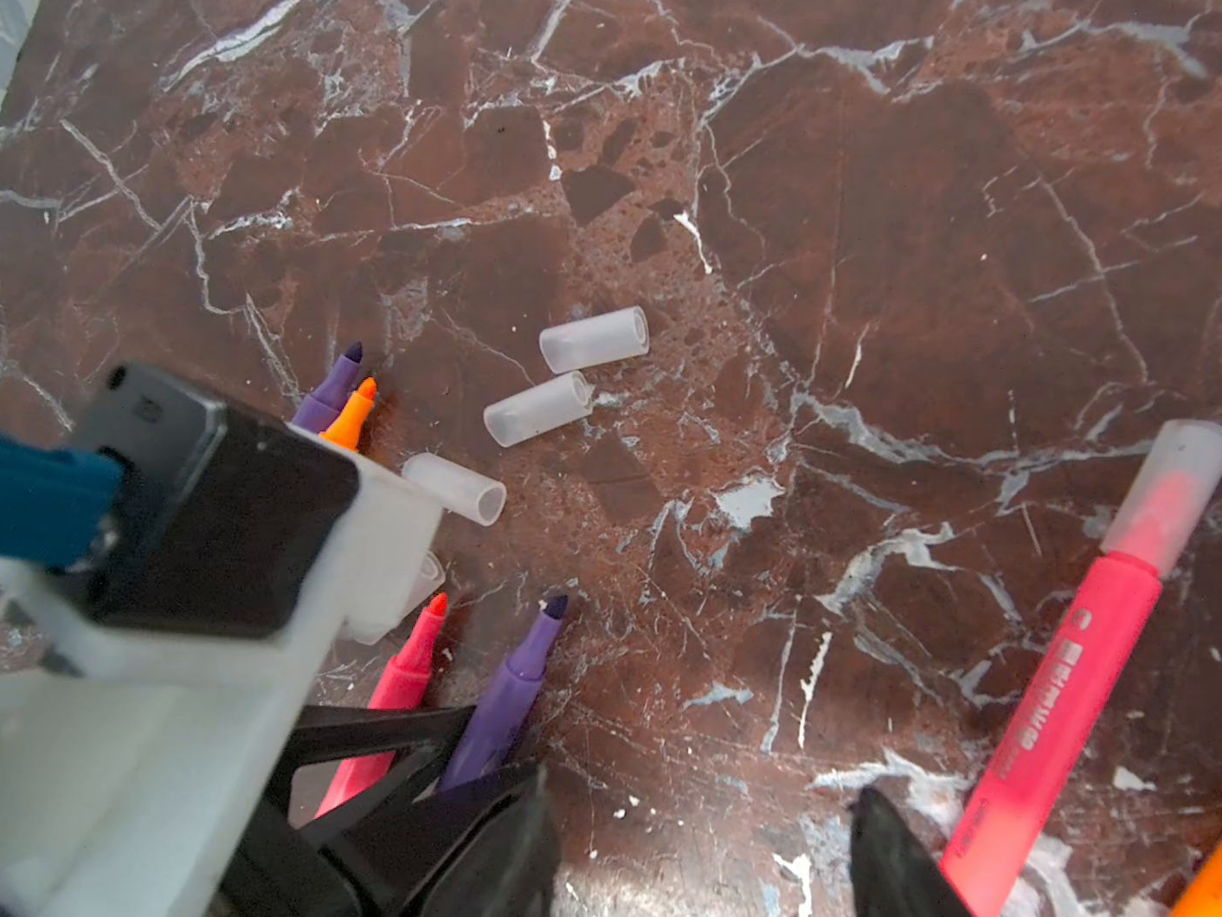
As far as I can tell, the frosted cap at x=1174, y=485 is 14.5 cm from the camera.
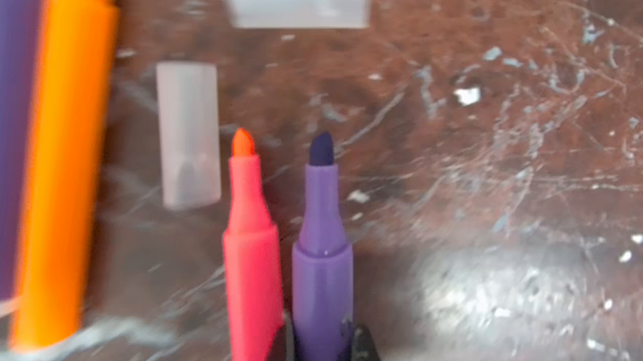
As far as I can tell, the frosted cap at x=185, y=80 is 10.4 cm from the camera.
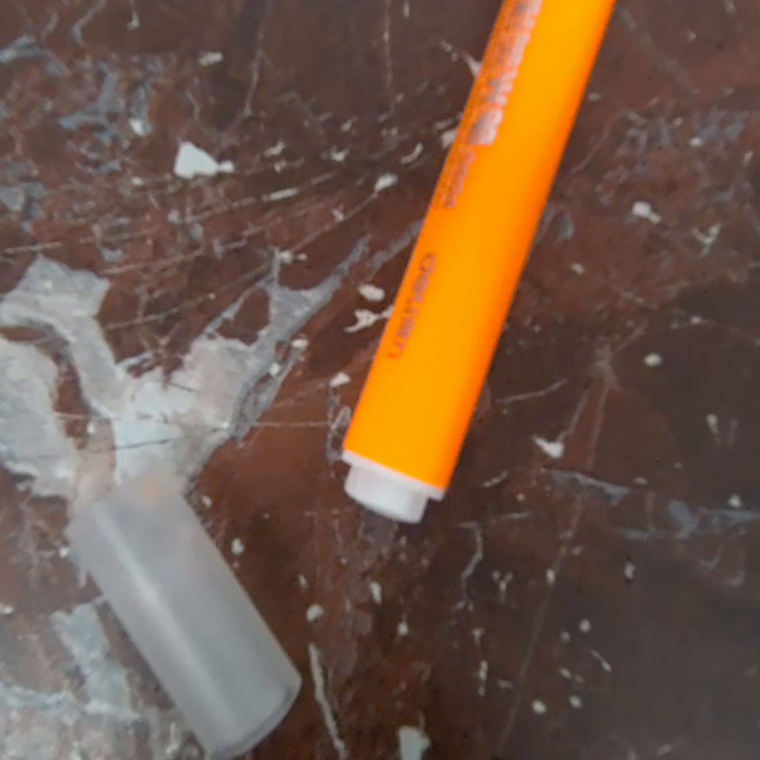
As far as I can tell, the pen cap at x=144, y=547 is 10.2 cm from the camera.
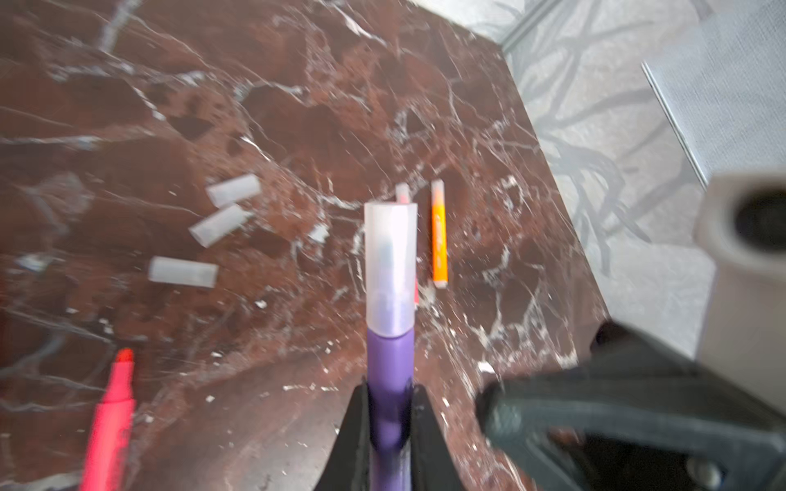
As far as I can tell, the orange pen at x=438, y=186 is 36.1 cm from the camera.
